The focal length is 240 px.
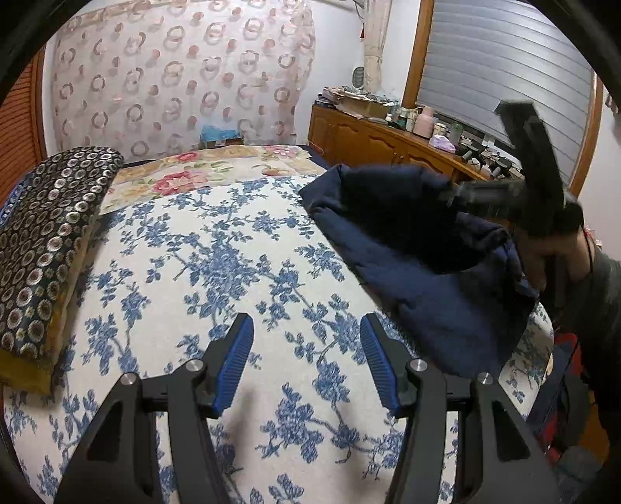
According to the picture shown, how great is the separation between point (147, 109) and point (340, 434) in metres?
2.113

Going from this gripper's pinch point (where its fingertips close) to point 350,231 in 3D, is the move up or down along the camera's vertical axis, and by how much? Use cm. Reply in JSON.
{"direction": "up", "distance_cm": 6.5}

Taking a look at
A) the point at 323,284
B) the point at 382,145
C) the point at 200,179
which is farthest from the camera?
the point at 382,145

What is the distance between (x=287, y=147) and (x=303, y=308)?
4.674ft

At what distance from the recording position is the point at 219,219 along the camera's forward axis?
0.274 metres

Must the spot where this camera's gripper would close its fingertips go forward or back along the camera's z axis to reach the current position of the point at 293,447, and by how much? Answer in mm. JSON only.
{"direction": "back", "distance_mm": 19}

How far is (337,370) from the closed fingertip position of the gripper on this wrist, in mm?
58

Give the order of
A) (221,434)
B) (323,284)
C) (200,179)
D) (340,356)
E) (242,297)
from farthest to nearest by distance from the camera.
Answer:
1. (200,179)
2. (323,284)
3. (242,297)
4. (340,356)
5. (221,434)

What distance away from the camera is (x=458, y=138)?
1219 mm

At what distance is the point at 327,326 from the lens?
0.186m

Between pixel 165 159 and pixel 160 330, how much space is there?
1286 mm

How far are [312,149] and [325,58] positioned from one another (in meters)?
1.158

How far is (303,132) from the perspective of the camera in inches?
82.31

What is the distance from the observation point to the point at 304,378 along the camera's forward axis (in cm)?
15.0

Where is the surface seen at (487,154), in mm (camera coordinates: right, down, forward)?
(1089, -633, 1042)

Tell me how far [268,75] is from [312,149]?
0.883m

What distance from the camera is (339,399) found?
14.1 cm

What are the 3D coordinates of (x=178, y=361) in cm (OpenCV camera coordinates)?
(-9.3, 7.4, 14.1)

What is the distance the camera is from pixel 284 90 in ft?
5.542

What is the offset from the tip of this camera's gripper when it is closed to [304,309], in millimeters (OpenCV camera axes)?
(-3, 8, 65)

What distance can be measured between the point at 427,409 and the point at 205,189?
0.361 m

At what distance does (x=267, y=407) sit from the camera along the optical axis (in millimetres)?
131

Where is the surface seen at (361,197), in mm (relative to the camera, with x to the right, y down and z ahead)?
(63, -72, 273)

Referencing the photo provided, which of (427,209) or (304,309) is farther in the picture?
(427,209)

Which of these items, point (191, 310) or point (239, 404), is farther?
point (191, 310)

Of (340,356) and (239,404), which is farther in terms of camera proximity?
(340,356)

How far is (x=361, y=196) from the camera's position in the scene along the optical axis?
0.272 meters
